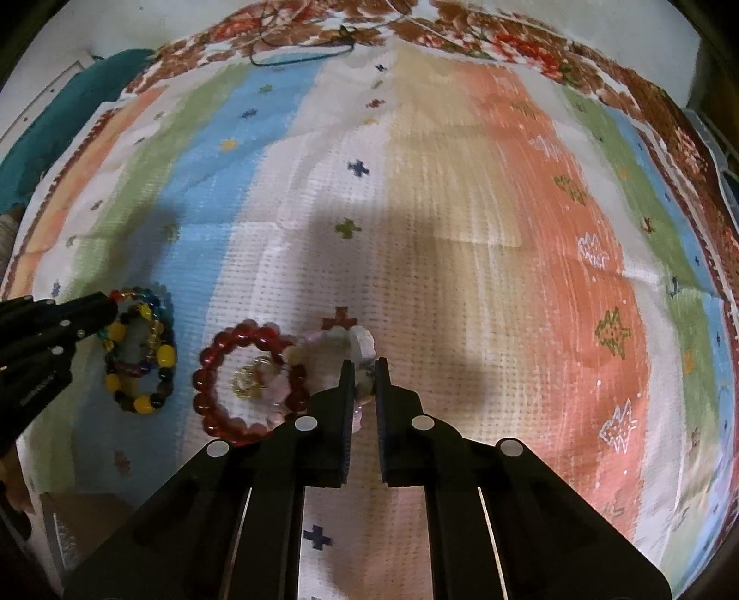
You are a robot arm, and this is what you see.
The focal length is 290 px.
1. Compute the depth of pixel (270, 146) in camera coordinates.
about 0.209 meters
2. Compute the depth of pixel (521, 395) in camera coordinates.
about 0.133 meters
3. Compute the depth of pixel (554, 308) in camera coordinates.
about 0.152 meters
